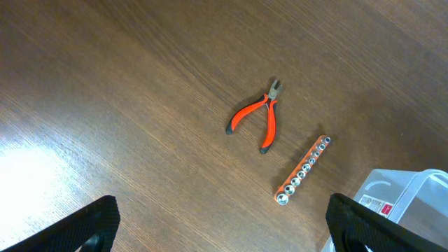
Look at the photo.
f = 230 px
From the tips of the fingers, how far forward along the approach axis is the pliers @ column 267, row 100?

about 0.254 meters

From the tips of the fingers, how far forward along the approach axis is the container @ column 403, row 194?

about 0.123 meters

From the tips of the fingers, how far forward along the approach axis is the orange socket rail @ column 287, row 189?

about 0.184 meters

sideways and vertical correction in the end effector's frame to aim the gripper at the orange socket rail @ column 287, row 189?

right 0.090 meters; down 0.153 meters

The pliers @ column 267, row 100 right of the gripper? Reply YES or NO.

YES

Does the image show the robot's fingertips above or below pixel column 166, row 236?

above

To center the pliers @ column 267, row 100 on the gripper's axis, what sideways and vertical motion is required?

right 0.063 meters; down 0.043 meters

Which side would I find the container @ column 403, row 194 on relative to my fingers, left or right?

right

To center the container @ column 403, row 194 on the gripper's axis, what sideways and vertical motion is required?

right 0.201 meters; down 0.107 meters

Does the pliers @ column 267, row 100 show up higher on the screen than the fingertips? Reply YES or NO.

YES

